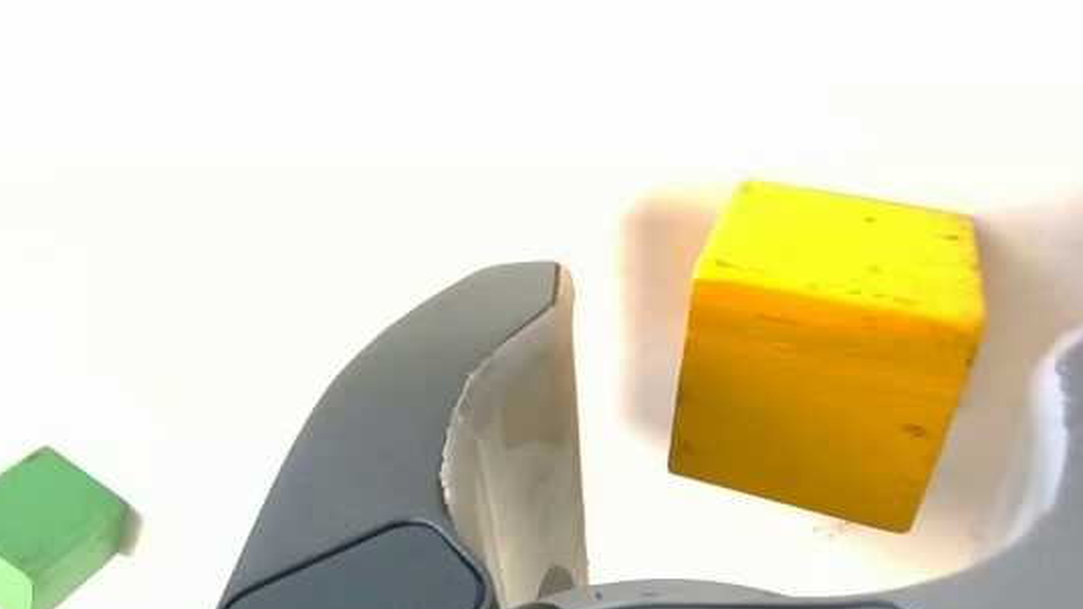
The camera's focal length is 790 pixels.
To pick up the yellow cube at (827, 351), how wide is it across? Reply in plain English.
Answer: The real-world width of the yellow cube at (827, 351) is close to 4.0 centimetres.
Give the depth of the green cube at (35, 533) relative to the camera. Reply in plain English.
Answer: In this image, the depth of the green cube at (35, 533) is roughly 27.3 centimetres.
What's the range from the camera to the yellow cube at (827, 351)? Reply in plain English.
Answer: From where the picture was taken, the yellow cube at (827, 351) is about 11.5 centimetres away.
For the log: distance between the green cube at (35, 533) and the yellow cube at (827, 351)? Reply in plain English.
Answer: The green cube at (35, 533) and the yellow cube at (827, 351) sit about 28.2 centimetres from each other.
